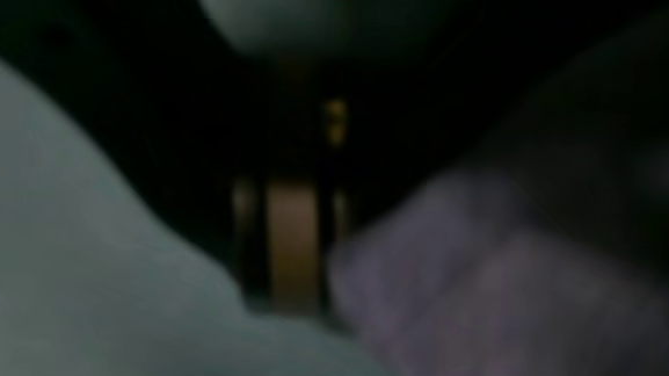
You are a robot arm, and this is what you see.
1. Estimate how far from the lens the point at x=9, y=101 is. Use centimeters. Digits only.
10.6
2. Please tell me the depth of the point at x=111, y=349 as seen from the camera. Use centimeters. Digits only.
11.2
3. Range to the point at x=135, y=240 (centimeters)? Digits only.
11.3
